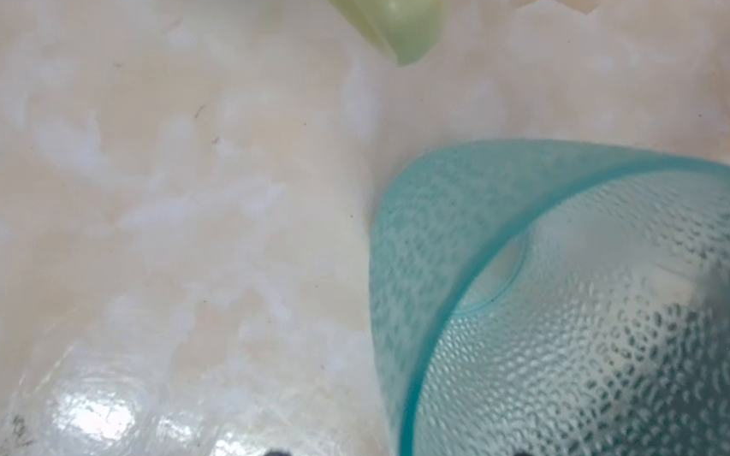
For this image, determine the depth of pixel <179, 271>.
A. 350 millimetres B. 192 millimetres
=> B. 192 millimetres
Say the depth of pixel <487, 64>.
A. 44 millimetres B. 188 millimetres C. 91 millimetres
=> B. 188 millimetres
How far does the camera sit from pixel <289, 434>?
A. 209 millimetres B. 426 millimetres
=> A. 209 millimetres
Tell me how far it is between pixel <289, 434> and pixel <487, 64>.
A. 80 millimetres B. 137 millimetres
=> B. 137 millimetres
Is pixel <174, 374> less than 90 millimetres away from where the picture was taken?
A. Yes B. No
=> B. No
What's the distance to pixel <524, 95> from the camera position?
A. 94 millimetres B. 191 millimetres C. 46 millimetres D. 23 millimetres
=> B. 191 millimetres
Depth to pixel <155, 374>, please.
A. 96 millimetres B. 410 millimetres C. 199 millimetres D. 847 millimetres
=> C. 199 millimetres
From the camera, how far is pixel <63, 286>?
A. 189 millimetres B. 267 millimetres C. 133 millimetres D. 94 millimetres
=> A. 189 millimetres
